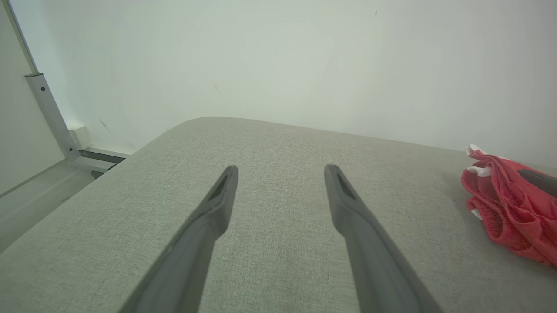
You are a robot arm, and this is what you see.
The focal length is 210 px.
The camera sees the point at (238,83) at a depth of 604 mm.
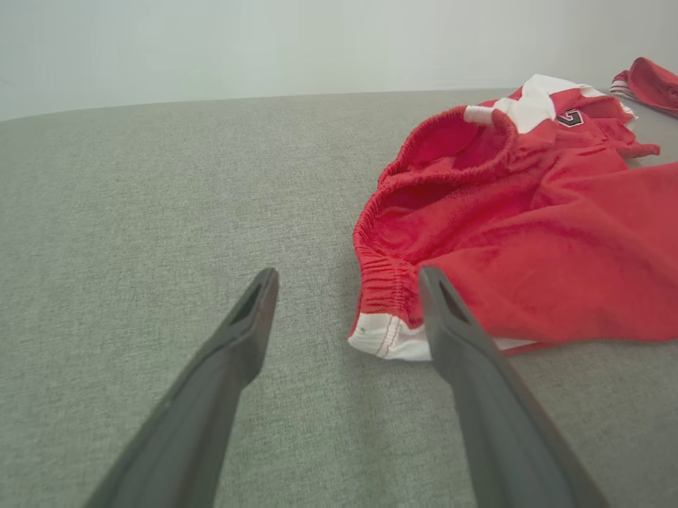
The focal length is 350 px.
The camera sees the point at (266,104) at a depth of 376 mm.
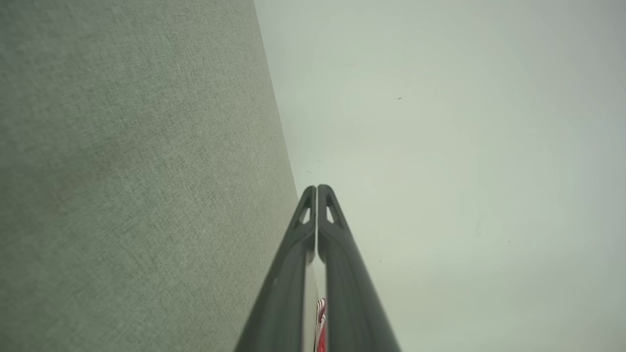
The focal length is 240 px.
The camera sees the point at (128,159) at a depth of 148 mm.
